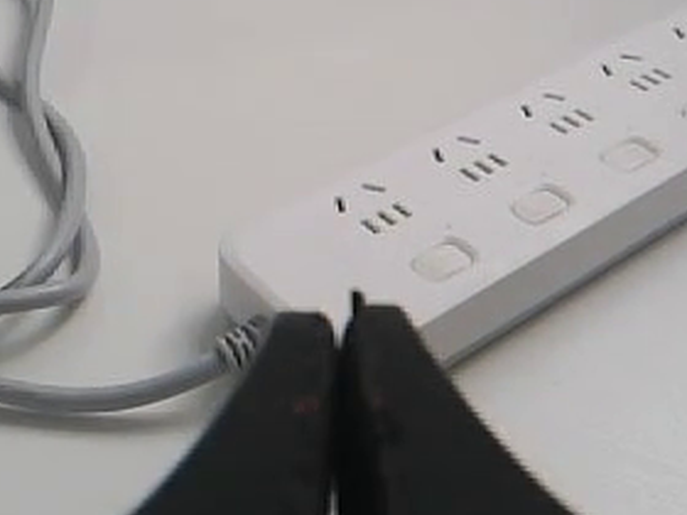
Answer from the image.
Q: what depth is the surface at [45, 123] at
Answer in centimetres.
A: about 45.6 cm
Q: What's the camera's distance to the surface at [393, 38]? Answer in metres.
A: about 0.512 m
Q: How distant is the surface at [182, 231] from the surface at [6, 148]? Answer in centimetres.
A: about 8.8 cm
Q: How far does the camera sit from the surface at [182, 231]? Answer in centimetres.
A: about 41.3 cm
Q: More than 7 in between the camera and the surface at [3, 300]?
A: yes
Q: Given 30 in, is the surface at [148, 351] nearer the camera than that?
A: yes
